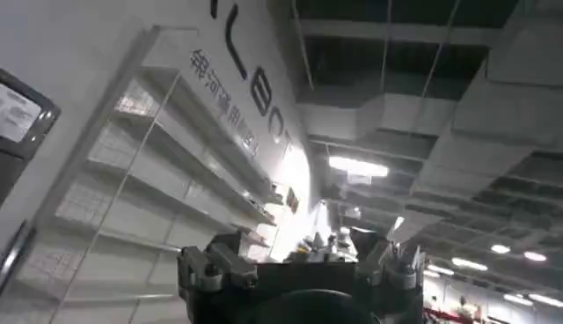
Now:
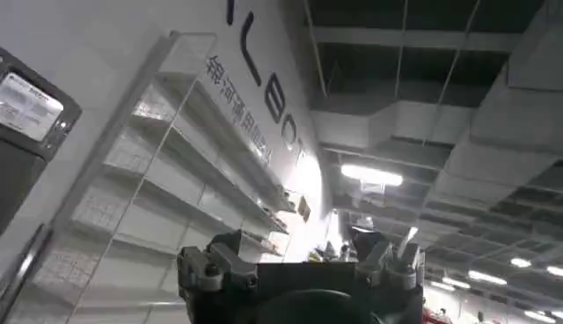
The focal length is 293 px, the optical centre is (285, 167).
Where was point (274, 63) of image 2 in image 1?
[260, 56]
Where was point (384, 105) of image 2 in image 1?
[370, 97]
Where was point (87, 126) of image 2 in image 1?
[69, 122]
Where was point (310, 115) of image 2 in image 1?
[296, 108]
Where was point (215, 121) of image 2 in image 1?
[200, 116]
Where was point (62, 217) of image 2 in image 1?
[44, 213]
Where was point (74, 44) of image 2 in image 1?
[52, 38]
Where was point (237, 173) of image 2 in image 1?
[223, 167]
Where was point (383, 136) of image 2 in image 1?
[370, 128]
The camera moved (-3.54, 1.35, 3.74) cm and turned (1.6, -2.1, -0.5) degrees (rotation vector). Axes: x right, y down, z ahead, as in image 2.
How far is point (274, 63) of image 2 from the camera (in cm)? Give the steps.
Match in image 1: (260, 56)
Lens distortion: small
With the camera's turn undone = (260, 56) rotated by (-1.6, 2.1, 0.5) degrees = (272, 65)
Shift in x = 272 - 274 = -2 px, too small to triangulate
Estimated depth ≈ 353.4 cm
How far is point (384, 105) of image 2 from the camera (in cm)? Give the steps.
Match in image 1: (370, 97)
Lens distortion: small
With the camera's turn undone = (370, 97) rotated by (-1.6, 2.1, 0.5) degrees = (382, 106)
Shift in x = 382 - 384 = -2 px, too small to triangulate
Estimated depth ≈ 491.2 cm
